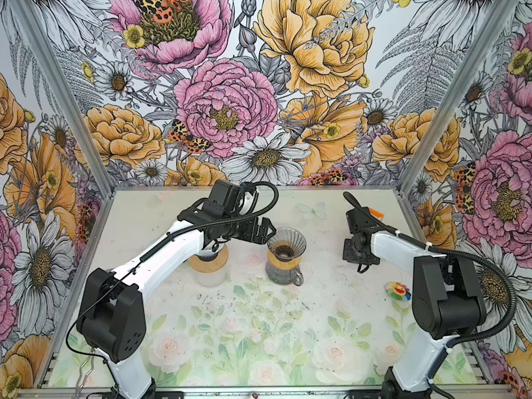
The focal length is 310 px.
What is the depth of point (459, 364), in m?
0.823
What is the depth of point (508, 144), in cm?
79.1
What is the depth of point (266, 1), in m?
0.797
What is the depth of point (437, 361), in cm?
57.9
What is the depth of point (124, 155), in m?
1.161
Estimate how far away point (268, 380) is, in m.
0.799
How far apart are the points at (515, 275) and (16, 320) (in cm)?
125.1
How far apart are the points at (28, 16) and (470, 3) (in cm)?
112.6
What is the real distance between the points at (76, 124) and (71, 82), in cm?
13.1
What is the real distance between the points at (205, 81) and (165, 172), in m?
0.412
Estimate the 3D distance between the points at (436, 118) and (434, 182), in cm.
21.9
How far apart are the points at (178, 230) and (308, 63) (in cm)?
66.1
